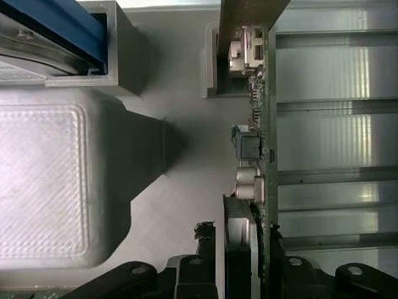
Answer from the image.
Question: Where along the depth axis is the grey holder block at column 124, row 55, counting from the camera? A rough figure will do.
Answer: 158 mm

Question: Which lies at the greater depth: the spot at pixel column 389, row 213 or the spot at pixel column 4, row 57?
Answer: the spot at pixel column 389, row 213

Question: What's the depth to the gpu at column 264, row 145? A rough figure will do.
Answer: 121 mm

